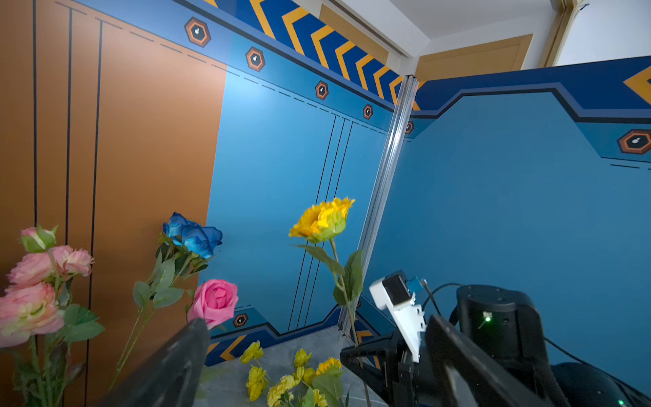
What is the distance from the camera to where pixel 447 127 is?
2.285 feet

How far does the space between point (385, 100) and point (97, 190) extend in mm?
792

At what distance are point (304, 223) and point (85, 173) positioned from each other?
0.427 m

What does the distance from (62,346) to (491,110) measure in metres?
0.951

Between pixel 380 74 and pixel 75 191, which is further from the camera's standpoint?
pixel 380 74

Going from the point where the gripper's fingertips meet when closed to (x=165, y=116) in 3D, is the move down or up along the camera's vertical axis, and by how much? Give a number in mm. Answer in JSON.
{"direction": "up", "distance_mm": 207}

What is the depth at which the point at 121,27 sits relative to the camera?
1.283ft

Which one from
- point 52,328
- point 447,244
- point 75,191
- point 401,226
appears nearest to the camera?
point 52,328

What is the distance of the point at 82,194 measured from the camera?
0.421m

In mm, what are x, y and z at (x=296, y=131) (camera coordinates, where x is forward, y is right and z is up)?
(626, -62, 176)

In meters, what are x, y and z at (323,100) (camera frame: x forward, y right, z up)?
(0.647, 0.015, 0.264)

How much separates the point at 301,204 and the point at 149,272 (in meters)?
0.405

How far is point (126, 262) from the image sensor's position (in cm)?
49.1

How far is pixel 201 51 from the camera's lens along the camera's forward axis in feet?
1.515

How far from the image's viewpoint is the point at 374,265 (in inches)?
34.85

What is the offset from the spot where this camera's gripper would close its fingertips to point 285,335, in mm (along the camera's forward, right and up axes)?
(724, -117, -407)

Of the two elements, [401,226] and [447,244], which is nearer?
[447,244]

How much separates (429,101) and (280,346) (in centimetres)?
91.8

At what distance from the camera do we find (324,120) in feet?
2.190

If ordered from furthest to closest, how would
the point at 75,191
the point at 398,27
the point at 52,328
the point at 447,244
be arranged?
the point at 398,27
the point at 447,244
the point at 75,191
the point at 52,328

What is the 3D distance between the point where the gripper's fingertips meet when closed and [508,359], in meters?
0.252

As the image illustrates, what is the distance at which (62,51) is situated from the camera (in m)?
0.362

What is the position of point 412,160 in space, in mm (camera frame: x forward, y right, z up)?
(783, 324, 126)

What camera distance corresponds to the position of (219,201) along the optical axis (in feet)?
1.849

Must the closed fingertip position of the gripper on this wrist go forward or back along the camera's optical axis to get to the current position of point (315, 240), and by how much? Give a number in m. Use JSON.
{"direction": "forward", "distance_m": 0.209}

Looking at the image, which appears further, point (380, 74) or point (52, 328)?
point (380, 74)

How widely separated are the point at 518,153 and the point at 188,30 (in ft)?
2.556
